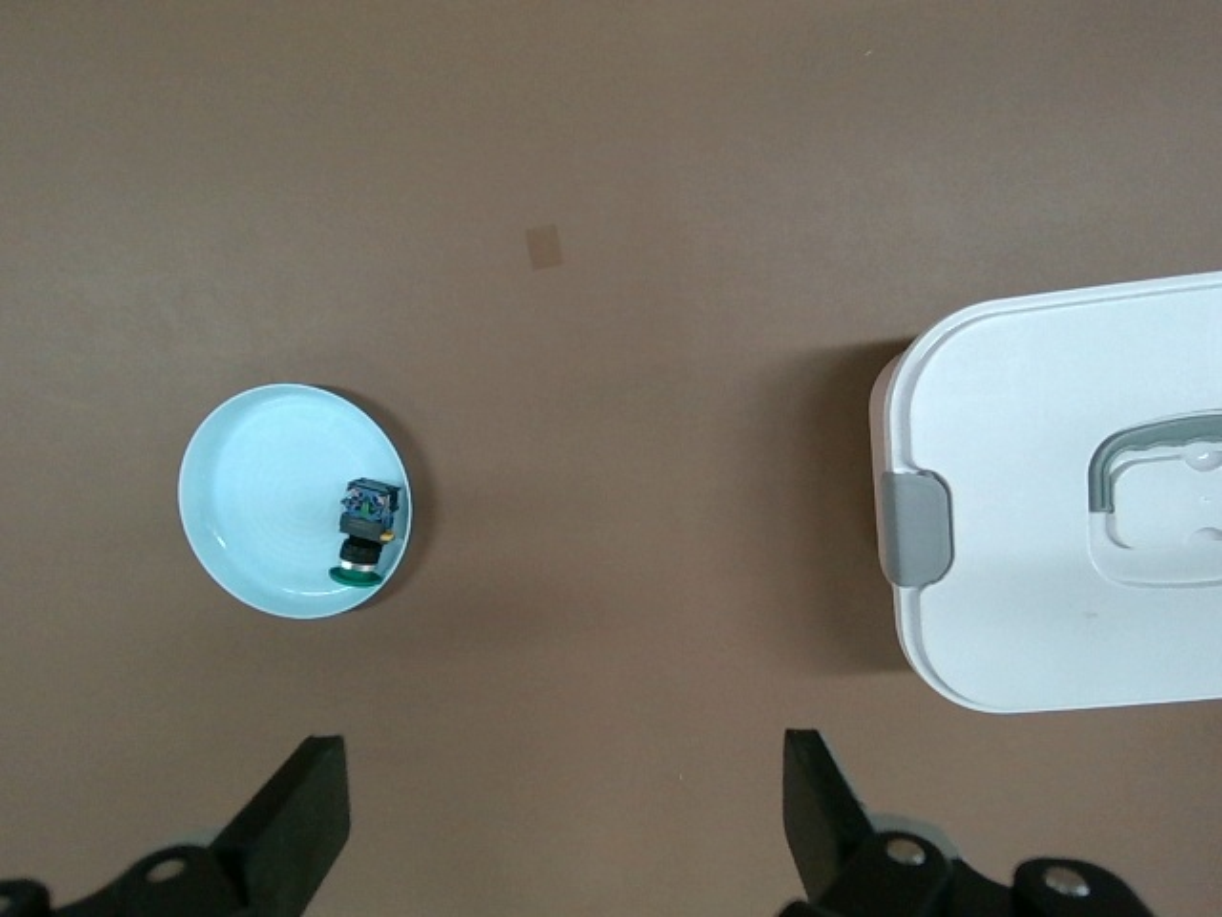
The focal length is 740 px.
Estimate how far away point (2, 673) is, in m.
0.63
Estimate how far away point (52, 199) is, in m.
0.57
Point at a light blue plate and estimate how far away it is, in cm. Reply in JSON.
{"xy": [270, 463], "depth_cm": 58.6}
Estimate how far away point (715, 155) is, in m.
0.53
